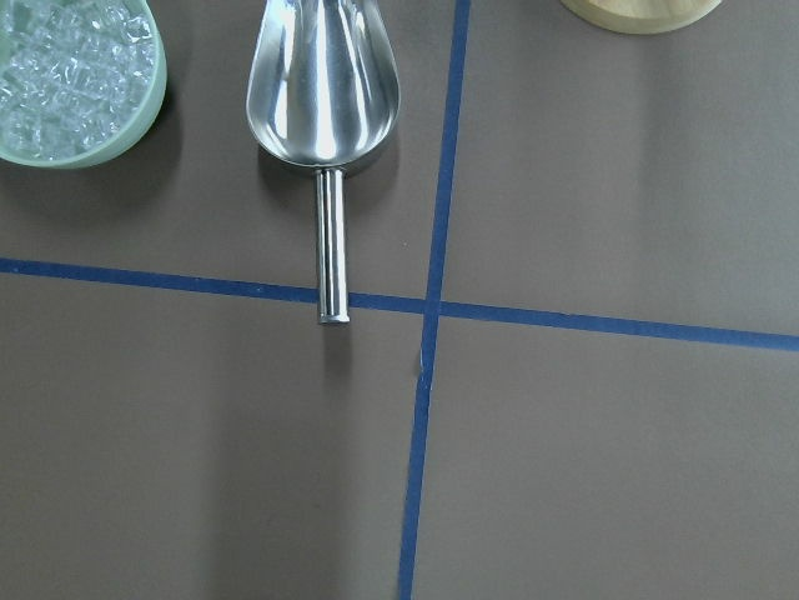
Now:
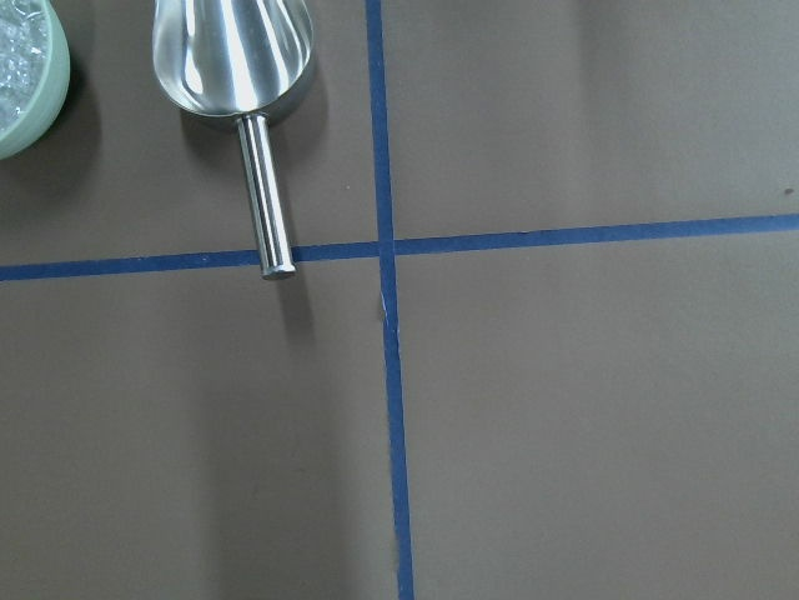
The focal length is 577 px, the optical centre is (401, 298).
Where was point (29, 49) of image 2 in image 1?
[132, 70]
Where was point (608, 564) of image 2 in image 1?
out of view
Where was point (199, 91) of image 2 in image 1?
[284, 136]
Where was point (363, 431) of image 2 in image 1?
[383, 479]
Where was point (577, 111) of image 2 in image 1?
[632, 209]
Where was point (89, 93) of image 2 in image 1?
[176, 115]
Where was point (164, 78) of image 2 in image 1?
[253, 118]
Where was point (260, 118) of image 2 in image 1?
[338, 172]
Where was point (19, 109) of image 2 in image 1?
[113, 125]
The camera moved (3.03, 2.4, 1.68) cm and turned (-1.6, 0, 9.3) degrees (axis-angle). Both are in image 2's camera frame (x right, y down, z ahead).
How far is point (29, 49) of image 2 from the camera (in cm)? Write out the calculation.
Same point in image 1: (132, 70)
Lens distortion: small
Without the rotation = (132, 70) rotated by (1.6, 0, -9.3) degrees = (94, 98)
Parallax in x = 94 - 29 = 65 px
Pixels from centre = 94 - 401 = -307 px
Depth = (focal length × move right - pixels from centre × move ahead) / parallax = (577 × 3.03 - (-307) × 1.68) / 65 = (1748.31 - (-515.76)) / 65 = 2264.07 / 65 = 34.8 cm
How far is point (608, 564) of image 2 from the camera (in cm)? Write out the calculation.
Same point in image 1: out of view, so can't triangulate
Estimated depth ≈ 35.8 cm
